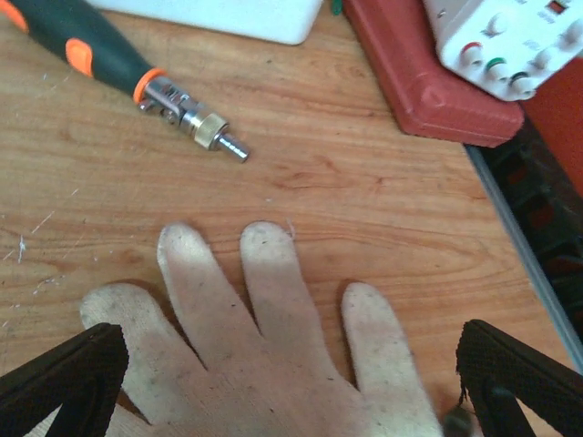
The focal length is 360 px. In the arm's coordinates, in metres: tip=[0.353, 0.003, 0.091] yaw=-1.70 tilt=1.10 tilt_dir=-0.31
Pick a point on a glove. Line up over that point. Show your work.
Glove: at (260, 377)
Spot straight below the gripper: (241, 381)
Error right in the image ≈ 0.009 m
Error up in the image ≈ 0.002 m
Image right, in the arm's axes = (cos(yaw), sin(yaw)) = (cos(-1.70), sin(-1.70)) = (-0.129, -0.992)
Image up, in the arm's axes = (-sin(yaw), cos(yaw)) = (0.992, -0.129)
Move = error right × image right + error up × image up = 0.009 × (-0.129, -0.992) + 0.002 × (0.992, -0.129) = (0.001, -0.009) m
Goal = tip + move = (0.353, 0.003) + (0.001, -0.009) = (0.354, -0.006) m
Length of the move = √(0.001² + (-0.009)²) = 0.009 m
Lined up to begin with (within 0.02 m)? 0.009 < 0.02, so yes
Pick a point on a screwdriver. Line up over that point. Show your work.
Screwdriver: at (69, 27)
Spot straight below the gripper: (241, 381)
Error right in the image ≈ -0.118 m
Error up in the image ≈ 0.171 m
Image right, in the arm's axes = (cos(yaw), sin(yaw)) = (cos(-1.70), sin(-1.70)) = (-0.129, -0.992)
Image up, in the arm's axes = (-sin(yaw), cos(yaw)) = (0.992, -0.129)
Move = error right × image right + error up × image up = -0.118 × (-0.129, -0.992) + 0.171 × (0.992, -0.129) = (0.185, 0.095) m
Goal = tip + move = (0.353, 0.003) + (0.185, 0.095) = (0.538, 0.098) m
Length of the move = √(0.185² + 0.095²) = 0.208 m
Lined up to begin with (within 0.02 m)? 0.208 ≥ 0.02, so no
